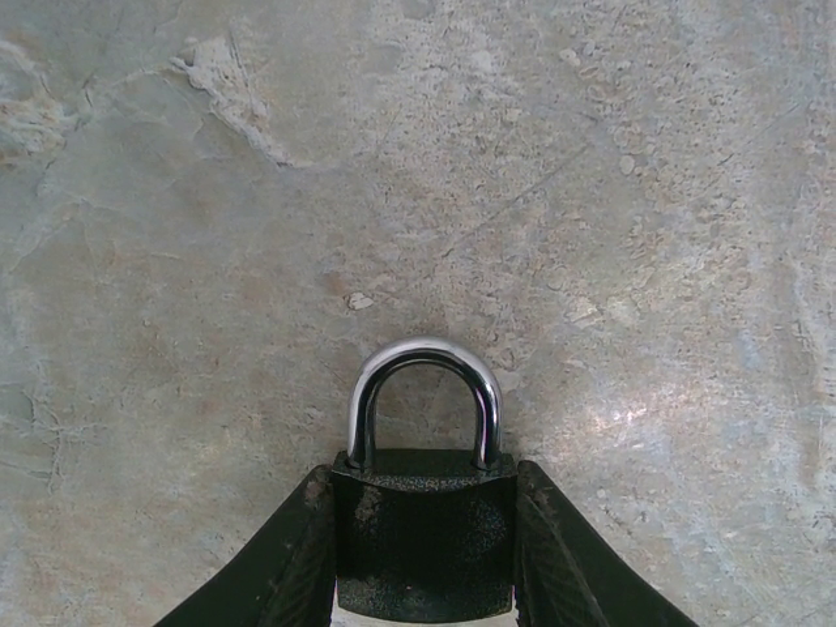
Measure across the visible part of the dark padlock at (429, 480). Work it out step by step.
Actual size ≈ 3.2 cm
Edge pixels: (332, 480), (515, 480)
Size in pixels = 515 - 332 = 183 px
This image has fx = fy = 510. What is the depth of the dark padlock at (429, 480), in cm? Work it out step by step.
Depth = focal length × actual size / size in pixels = 510 × 3.2 / 183 = 8.9 cm
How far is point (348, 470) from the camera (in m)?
0.09
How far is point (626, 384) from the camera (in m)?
0.09
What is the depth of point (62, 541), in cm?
10.0
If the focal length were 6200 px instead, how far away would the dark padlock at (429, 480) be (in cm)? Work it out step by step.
Depth = focal length × actual size / size in pixels = 6200 × 3.2 / 183 = 108.4 cm
